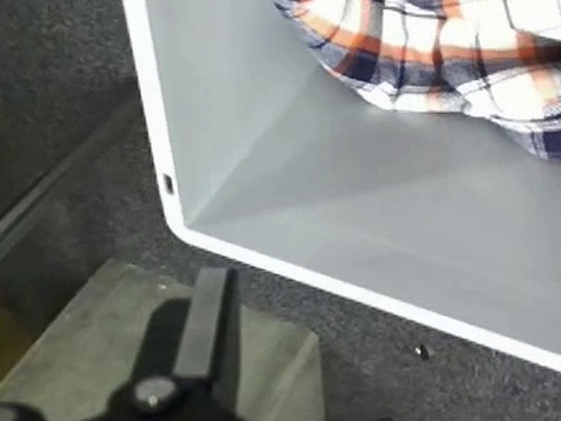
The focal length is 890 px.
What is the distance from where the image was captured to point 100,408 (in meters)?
1.922

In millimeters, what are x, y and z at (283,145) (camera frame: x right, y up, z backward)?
(3, 51, -701)

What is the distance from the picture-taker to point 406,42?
26.16 inches

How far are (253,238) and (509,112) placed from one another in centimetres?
20.4

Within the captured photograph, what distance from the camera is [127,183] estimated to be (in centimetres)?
198.4

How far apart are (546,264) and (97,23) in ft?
4.151

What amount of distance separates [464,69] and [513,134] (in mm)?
60

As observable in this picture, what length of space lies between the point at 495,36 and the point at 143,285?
166.5 centimetres

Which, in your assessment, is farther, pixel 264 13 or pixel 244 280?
pixel 244 280

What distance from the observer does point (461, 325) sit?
56.9cm

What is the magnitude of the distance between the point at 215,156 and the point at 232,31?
9.2cm

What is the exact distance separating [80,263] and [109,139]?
2.587 feet

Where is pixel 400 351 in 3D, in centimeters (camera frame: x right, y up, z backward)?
(26.2, -30.5, -191.5)

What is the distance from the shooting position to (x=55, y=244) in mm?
2333

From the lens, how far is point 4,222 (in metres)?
1.453

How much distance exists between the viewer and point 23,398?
1963 millimetres

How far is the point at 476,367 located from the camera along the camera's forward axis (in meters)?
1.832

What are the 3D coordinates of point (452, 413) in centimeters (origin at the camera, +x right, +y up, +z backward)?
(38.7, -45.5, -198.4)

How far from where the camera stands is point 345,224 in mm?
637
